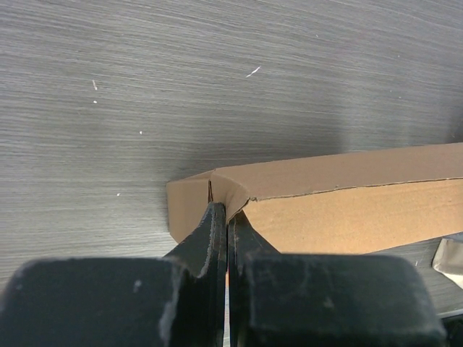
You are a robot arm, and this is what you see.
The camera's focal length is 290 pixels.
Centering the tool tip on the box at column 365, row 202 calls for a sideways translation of 9.4 cm to the right.
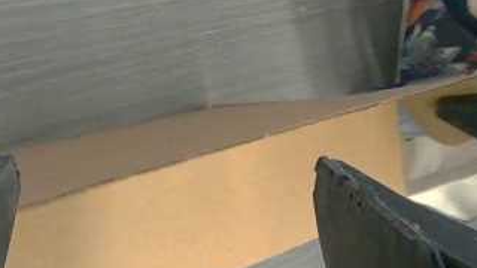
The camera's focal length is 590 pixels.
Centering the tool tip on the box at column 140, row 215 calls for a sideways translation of 1.1 cm to the left.
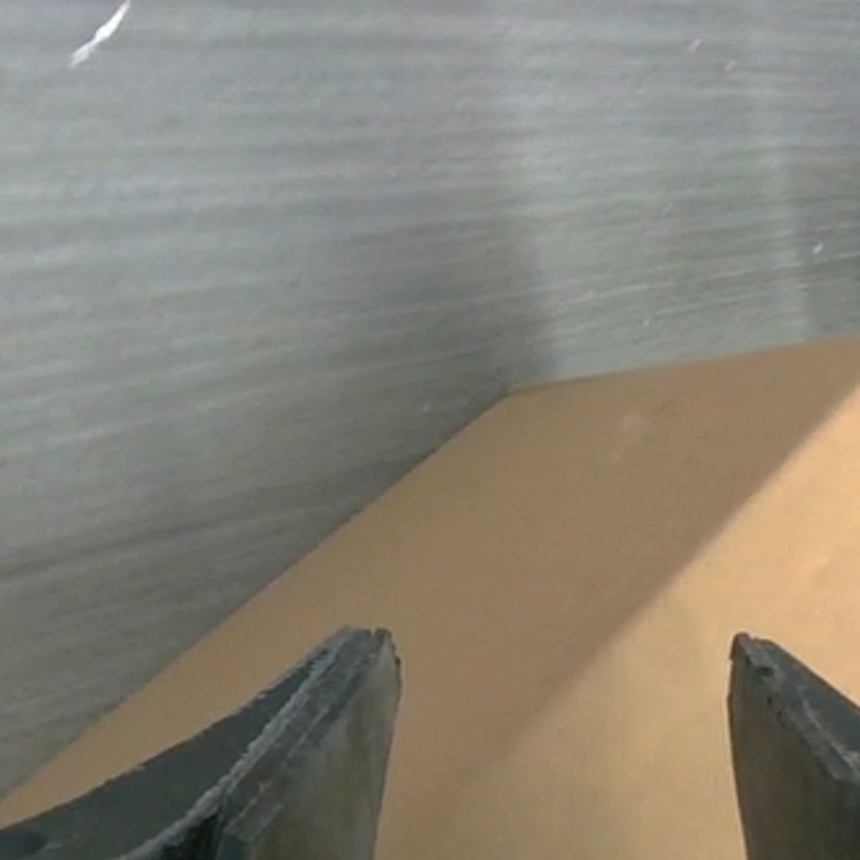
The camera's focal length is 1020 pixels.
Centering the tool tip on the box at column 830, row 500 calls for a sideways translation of 5.2 cm to the right.
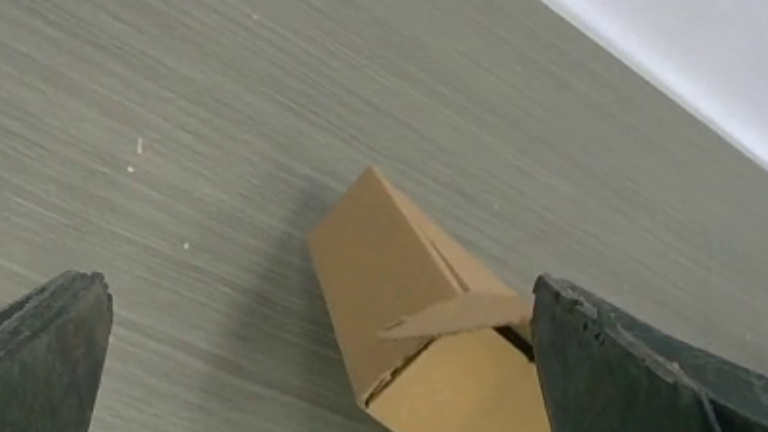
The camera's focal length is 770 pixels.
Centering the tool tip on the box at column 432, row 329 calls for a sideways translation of 4.1 cm to the right.
